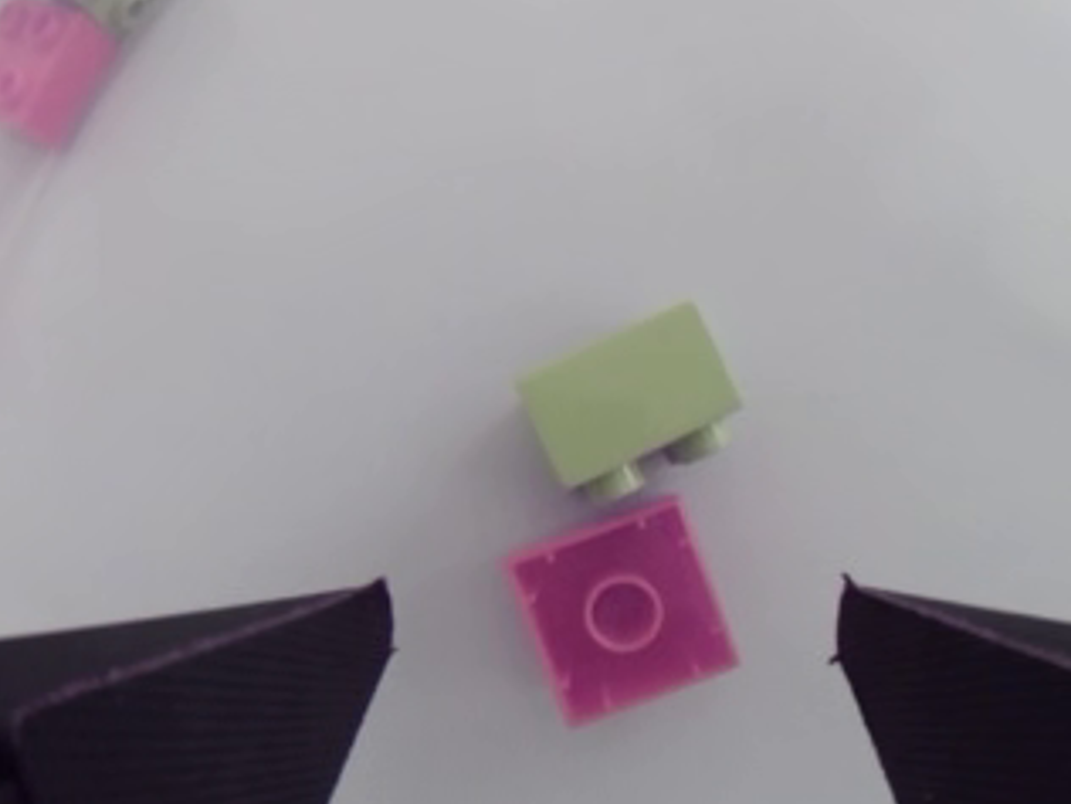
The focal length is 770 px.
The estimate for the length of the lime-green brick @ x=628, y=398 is 0.031 meters.
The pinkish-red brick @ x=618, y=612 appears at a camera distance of 0.128 meters.
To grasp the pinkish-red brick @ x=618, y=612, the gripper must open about 0.031 meters.
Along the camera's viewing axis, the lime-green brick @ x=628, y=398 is 0.119 meters out.
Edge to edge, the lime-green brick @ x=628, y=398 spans 0.020 meters.
